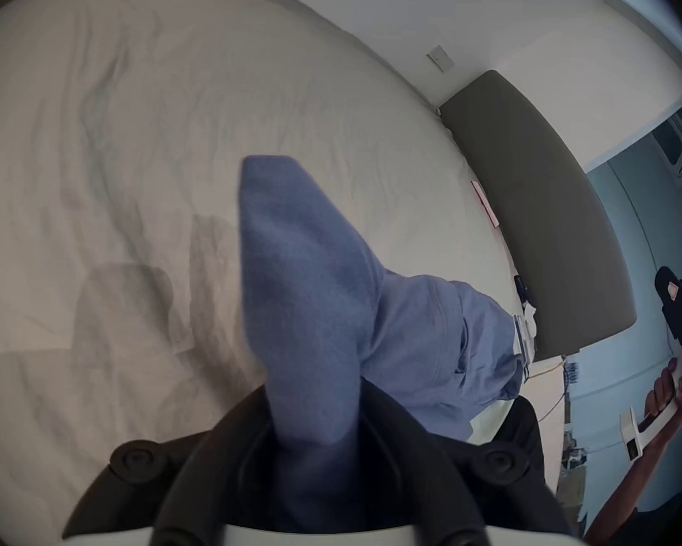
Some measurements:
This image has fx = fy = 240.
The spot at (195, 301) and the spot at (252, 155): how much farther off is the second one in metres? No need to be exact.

The spot at (252, 155) is farther by 0.06m.

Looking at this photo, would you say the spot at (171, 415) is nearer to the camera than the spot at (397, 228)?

Yep.

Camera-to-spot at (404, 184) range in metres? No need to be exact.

0.34m, roughly.

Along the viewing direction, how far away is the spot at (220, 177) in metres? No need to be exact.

Roughly 0.15m from the viewpoint.

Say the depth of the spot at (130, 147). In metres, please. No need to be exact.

About 0.10m.

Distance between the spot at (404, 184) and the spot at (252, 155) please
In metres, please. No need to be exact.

My estimate is 0.25m.

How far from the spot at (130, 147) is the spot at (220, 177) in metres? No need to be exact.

The distance is about 0.07m.

